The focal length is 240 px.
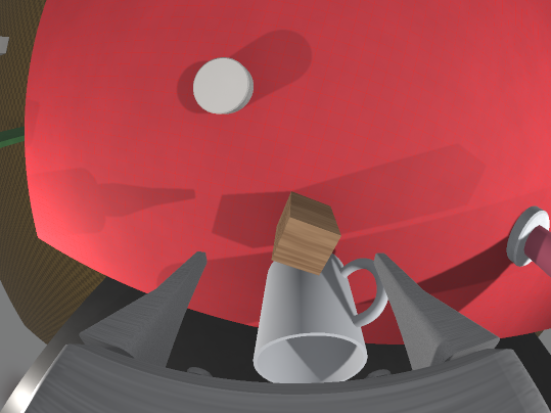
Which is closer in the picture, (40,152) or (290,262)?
(290,262)

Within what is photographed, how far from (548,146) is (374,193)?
0.285 meters

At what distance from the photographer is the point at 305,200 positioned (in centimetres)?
20.5

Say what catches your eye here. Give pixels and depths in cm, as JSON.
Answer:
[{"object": "mug", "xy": [313, 314], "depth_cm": 15.1}, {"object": "cylinder", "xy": [223, 86], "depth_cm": 16.6}, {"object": "block", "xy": [306, 234], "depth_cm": 16.7}]

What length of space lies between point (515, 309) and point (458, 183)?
36.0 cm

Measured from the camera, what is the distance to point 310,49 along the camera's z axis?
0.169 m

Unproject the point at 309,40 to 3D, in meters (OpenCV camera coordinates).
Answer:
(0.027, -0.139, 0.166)

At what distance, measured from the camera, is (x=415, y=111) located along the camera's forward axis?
178 millimetres

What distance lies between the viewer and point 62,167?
22.6 centimetres

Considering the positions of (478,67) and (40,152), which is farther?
(40,152)

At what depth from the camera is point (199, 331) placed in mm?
501

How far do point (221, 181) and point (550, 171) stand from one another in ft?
1.439

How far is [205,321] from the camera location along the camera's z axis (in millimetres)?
535

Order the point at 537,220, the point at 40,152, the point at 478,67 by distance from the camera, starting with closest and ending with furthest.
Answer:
the point at 478,67 → the point at 537,220 → the point at 40,152

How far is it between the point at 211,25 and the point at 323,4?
0.099m

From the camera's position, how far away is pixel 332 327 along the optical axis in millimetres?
140

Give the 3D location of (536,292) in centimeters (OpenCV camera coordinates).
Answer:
(52.0, 17.4, 24.8)

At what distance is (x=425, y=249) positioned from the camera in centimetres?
22.8
